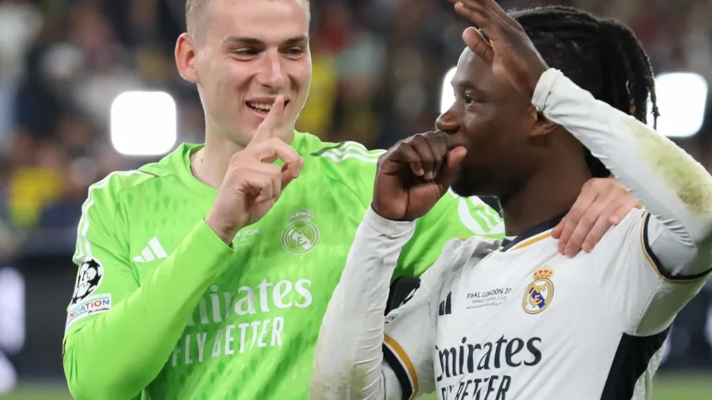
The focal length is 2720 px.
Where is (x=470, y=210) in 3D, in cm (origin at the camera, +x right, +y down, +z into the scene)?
(30, 3, 712)

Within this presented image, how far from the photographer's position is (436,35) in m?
29.7

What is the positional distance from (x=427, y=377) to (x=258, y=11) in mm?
1051

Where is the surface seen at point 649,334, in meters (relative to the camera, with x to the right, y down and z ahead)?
(0.62, 0.28, 5.75)

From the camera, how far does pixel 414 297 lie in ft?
21.6

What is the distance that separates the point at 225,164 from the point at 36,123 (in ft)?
67.5

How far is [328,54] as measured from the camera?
29510 millimetres

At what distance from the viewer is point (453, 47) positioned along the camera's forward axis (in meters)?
29.5

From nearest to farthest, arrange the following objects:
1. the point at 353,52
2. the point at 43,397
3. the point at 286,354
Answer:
the point at 286,354 < the point at 43,397 < the point at 353,52

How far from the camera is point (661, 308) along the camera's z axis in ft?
18.4

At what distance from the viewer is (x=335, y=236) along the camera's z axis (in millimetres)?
6930

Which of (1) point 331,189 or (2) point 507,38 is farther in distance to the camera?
(1) point 331,189

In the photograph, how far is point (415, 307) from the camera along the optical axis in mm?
6548

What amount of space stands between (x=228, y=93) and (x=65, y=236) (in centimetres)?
1789

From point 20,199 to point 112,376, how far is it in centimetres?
2026

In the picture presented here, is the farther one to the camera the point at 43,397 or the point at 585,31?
the point at 43,397

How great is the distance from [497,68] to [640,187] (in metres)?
0.50

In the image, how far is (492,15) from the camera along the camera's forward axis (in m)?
5.61

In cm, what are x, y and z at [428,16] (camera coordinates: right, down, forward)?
(81, -205, 3035)

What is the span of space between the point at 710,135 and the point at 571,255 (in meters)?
23.0

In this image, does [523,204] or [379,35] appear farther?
[379,35]

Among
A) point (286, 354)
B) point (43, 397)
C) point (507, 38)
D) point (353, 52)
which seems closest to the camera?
point (507, 38)

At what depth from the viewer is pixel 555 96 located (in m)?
5.53
